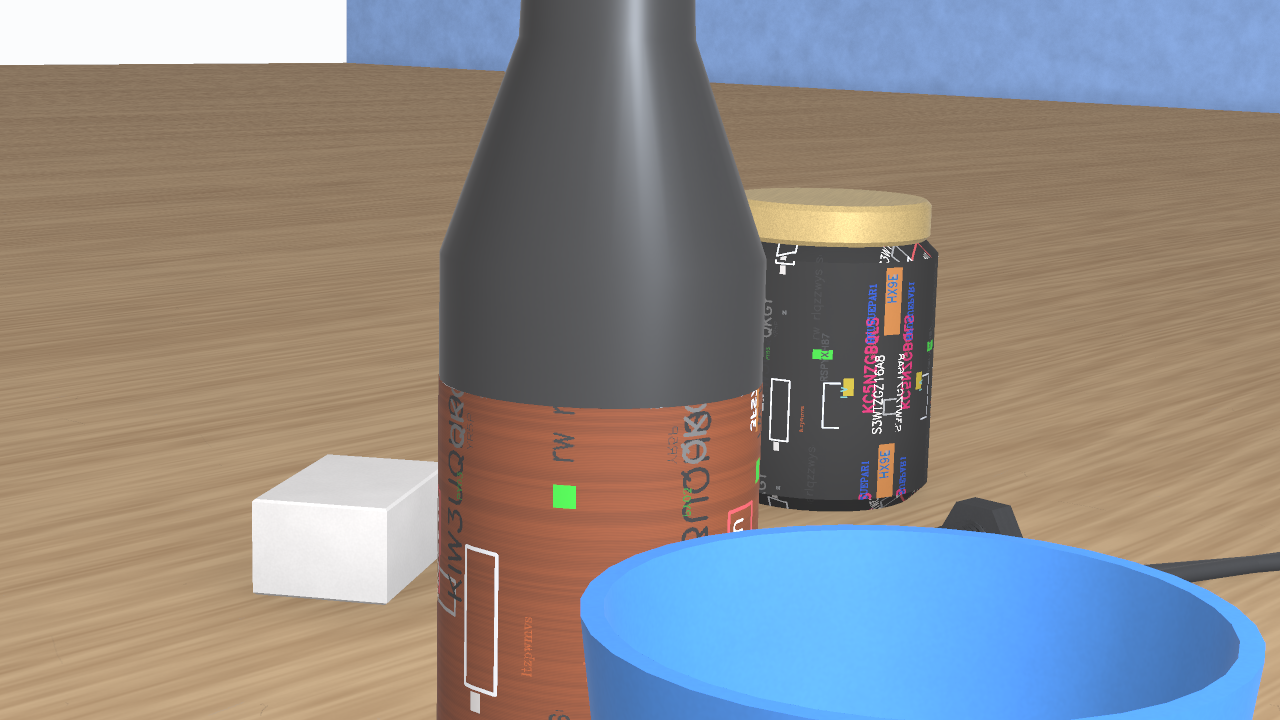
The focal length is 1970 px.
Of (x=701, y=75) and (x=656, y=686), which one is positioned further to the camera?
(x=701, y=75)

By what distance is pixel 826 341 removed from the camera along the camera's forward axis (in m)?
0.714

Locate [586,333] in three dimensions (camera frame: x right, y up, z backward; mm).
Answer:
(-9, 4, -334)

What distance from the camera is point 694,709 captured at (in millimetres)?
219

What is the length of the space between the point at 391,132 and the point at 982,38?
2.067m

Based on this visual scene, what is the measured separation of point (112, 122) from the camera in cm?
288.5

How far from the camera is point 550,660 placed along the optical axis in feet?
1.132

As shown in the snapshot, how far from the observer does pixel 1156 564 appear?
0.649 metres

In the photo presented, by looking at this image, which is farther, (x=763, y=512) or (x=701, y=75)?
(x=763, y=512)

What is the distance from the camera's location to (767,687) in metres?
0.285

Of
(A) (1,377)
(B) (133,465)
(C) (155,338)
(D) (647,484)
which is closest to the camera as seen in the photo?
(D) (647,484)

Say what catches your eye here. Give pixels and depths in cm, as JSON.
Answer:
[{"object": "box", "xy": [346, 529], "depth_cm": 60.3}]

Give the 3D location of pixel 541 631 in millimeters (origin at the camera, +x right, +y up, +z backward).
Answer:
(-17, -48, -345)

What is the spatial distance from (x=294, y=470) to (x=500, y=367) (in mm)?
452

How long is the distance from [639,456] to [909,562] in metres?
0.066

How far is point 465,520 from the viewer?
1.153 ft

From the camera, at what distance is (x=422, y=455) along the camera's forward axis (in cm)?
80.7

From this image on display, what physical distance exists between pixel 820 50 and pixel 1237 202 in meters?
2.833
